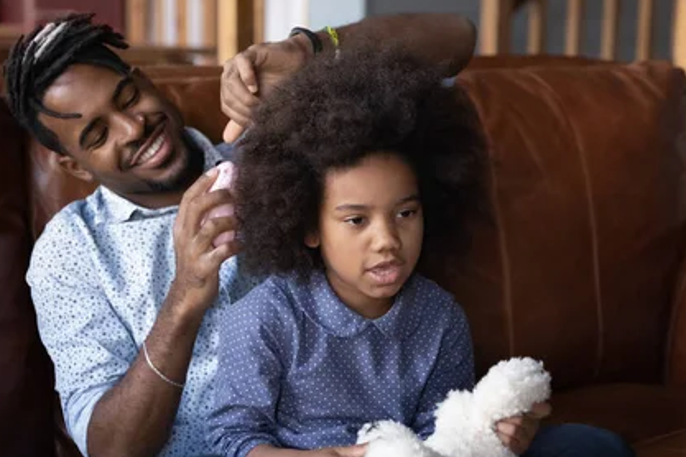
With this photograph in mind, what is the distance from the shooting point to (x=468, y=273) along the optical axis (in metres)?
2.11

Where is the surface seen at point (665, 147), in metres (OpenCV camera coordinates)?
(0.61, -0.15, 2.35)

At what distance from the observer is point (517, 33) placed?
6.17 m

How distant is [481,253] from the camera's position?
213 centimetres

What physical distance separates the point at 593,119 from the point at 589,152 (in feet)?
0.21

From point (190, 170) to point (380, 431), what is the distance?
1.85ft

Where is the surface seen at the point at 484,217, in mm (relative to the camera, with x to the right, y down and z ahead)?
(234, -18, 2052)

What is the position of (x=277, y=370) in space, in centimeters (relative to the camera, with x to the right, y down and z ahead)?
(-8, 18, 151)

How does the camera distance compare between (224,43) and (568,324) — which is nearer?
(568,324)

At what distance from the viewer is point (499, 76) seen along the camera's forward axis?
2.29 metres

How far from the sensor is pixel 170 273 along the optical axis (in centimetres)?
169

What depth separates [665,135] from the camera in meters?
2.35

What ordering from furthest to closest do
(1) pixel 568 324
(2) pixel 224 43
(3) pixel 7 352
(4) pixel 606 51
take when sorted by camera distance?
(4) pixel 606 51 → (2) pixel 224 43 → (1) pixel 568 324 → (3) pixel 7 352

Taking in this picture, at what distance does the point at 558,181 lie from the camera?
87.7 inches

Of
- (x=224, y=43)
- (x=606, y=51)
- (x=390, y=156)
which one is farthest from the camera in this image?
(x=606, y=51)

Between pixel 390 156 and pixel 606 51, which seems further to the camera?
pixel 606 51

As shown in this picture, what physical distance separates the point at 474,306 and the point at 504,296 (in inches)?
2.5

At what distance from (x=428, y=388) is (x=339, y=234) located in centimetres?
25

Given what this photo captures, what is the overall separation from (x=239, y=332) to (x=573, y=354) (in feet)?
2.92

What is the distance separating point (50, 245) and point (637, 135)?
116 cm

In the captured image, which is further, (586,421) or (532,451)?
(586,421)

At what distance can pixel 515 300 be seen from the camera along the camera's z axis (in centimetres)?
216

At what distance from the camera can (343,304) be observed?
155cm
